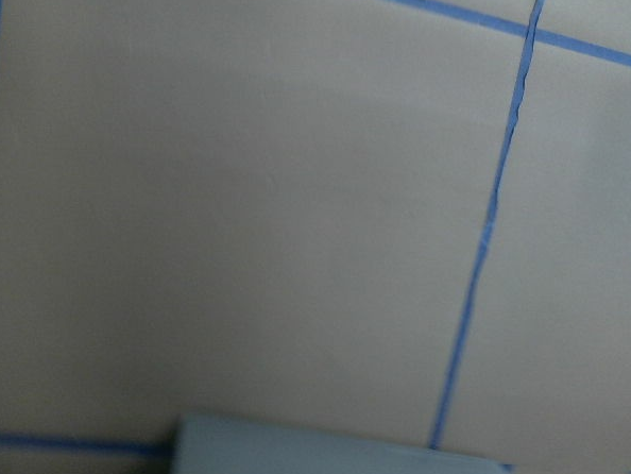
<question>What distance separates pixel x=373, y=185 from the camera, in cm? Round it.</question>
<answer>approx. 40 centimetres</answer>
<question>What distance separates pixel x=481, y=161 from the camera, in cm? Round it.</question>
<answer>approx. 42 centimetres</answer>
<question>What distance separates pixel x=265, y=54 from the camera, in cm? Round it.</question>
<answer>approx. 37 centimetres</answer>
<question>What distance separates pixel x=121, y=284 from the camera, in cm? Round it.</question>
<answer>approx. 37 centimetres</answer>
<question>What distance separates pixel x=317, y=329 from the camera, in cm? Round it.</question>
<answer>approx. 41 centimetres</answer>
